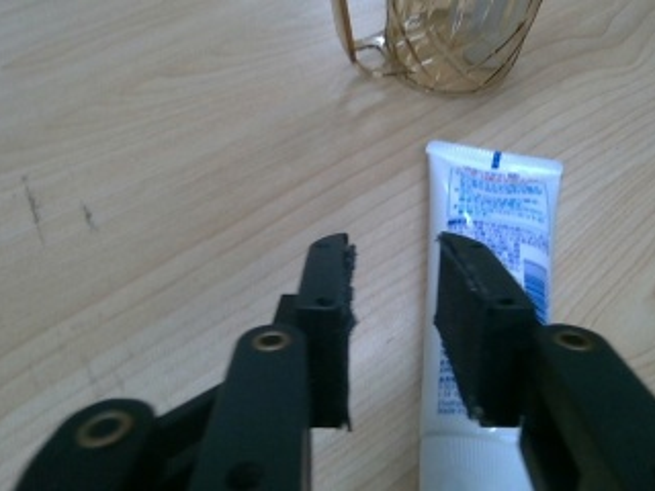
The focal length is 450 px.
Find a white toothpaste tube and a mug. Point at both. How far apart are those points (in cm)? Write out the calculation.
White toothpaste tube: at (494, 189), depth ≈ 19.0 cm
Mug: at (449, 41), depth ≈ 20.9 cm
Offset in the image plane ≈ 7.4 cm
Depth offset = 20.9 - 19.0 = 1.9 cm
Straight-line distance = √(offset in the image plane² + depth offset²) = √(7.4² + 1.9²) = 7.6 cm
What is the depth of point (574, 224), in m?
0.199
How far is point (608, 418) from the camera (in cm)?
5.5
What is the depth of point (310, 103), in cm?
23.0
